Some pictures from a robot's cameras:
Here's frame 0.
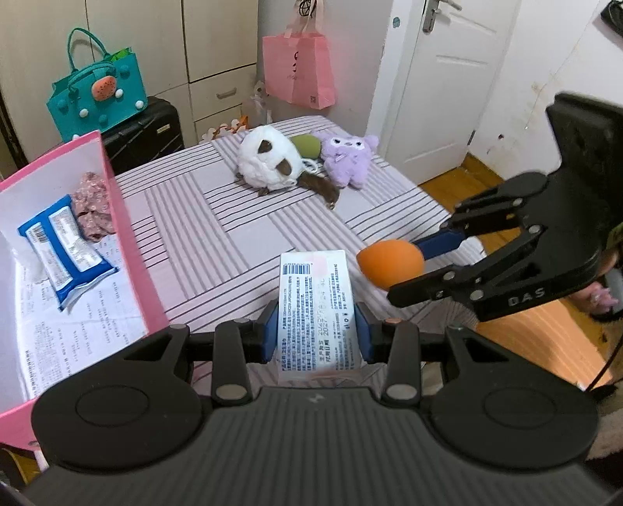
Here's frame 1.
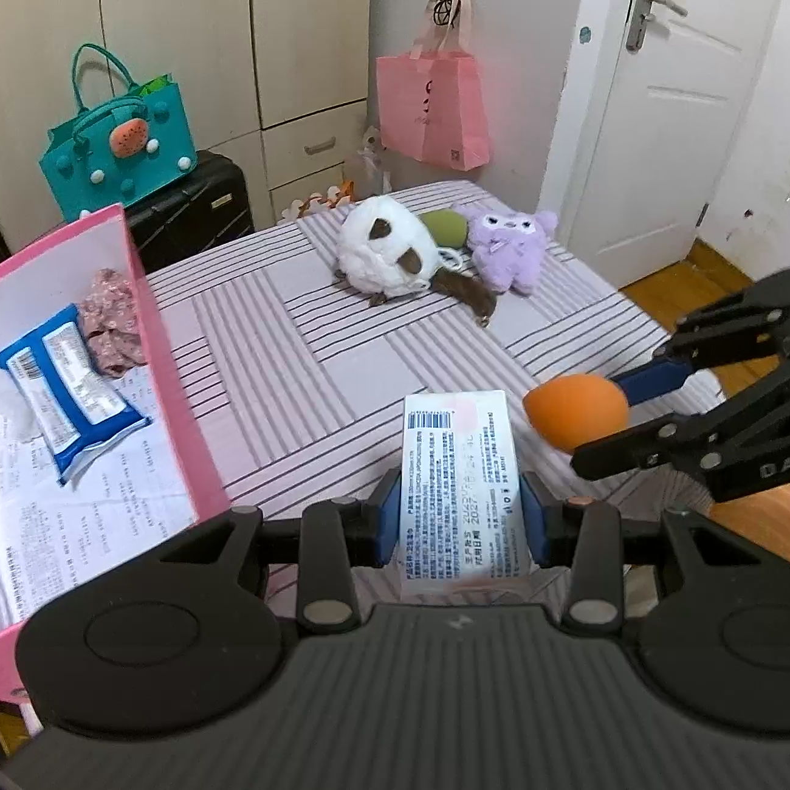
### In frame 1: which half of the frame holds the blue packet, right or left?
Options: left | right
left

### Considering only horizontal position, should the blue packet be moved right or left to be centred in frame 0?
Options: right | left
right

